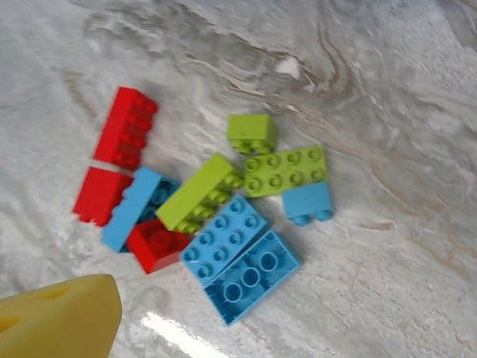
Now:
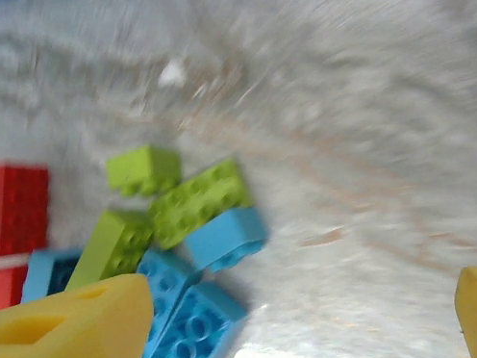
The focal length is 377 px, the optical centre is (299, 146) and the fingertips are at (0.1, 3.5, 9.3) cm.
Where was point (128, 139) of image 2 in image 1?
[236, 104]
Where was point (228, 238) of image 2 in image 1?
[317, 201]
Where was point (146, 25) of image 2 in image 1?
[275, 24]
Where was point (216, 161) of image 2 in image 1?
[310, 144]
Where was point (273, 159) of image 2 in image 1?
[353, 157]
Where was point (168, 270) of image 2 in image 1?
[254, 213]
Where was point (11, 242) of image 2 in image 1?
[121, 155]
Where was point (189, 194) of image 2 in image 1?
[284, 162]
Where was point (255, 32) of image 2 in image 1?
[366, 58]
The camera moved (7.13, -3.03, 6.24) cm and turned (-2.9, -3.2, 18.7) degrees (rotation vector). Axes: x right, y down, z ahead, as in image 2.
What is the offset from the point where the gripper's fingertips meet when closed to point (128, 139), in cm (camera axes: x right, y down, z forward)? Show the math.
Same point in image 1: (236, 104)
Lens distortion: small
Corrected for the turn = (236, 104) rotated by (2.9, 3.2, -18.7) degrees = (244, 104)
Parallax in x = 244 - 128 = 116 px
Pixels from centre = 244 - 299 = -55 px
Depth = (focal length * move right - pixels from centre * move ahead) / parallax = (377 * 7.13 - (-55) * 6.24) / 116 = (2688.01 - (-343.2)) / 116 = 3031.21 / 116 = 26.1 cm
Right of the camera = (x - centre x) * depth / focal length = (128 - 299) * 26.1 / 377 = -11.8 cm
Down from the camera = (y - centre y) * depth / focal length = (139 - 146) * 26.1 / 377 = -0.5 cm
Offset = (right, down, depth) - fingertips = (-11.8, -0.5, 26.1) - (0.1, 3.5, 9.3) = (-11.9, -4.0, 16.8) cm
Between the fingers? no
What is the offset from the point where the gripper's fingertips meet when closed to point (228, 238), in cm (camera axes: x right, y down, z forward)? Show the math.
Same point in image 1: (317, 201)
Lens distortion: small
Corrected for the turn = (317, 201) rotated by (2.9, 3.2, -18.7) degrees = (351, 170)
Parallax in x = 351 - 228 = 123 px
Pixels from centre = 351 - 299 = 52 px
Depth = (focal length * move right - pixels from centre * move ahead) / parallax = (377 * 7.13 - 52 * 6.24) / 123 = (2688.01 - 324.48) / 123 = 2363.53 / 123 = 19.2 cm
Right of the camera = (x - centre x) * depth / focal length = (228 - 299) * 19.2 / 377 = -3.6 cm
Down from the camera = (y - centre y) * depth / focal length = (238 - 146) * 19.2 / 377 = 4.7 cm
Offset = (right, down, depth) - fingertips = (-3.6, 4.7, 19.2) - (0.1, 3.5, 9.3) = (-3.7, 1.2, 9.9) cm
Between the fingers? no
